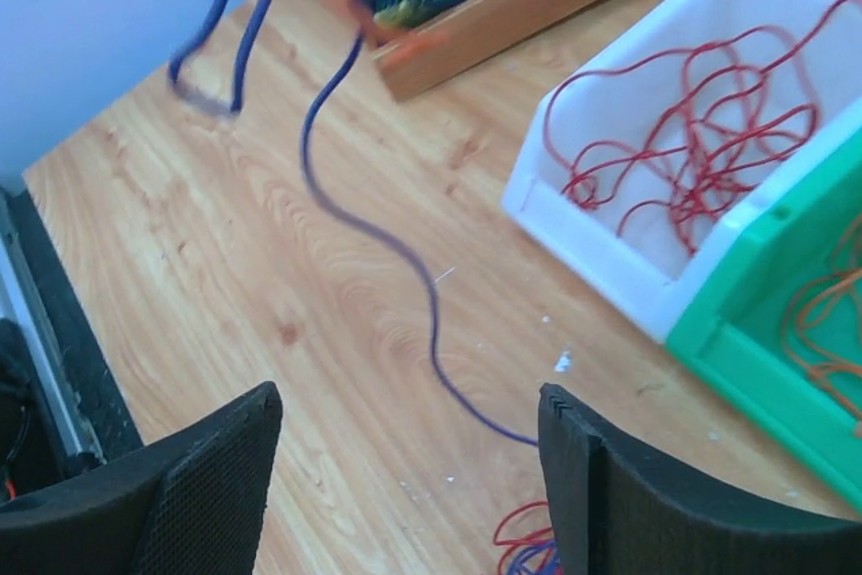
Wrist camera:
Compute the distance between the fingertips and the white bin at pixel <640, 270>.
The fingertips are 0.172 m from the white bin at pixel <640, 270>.
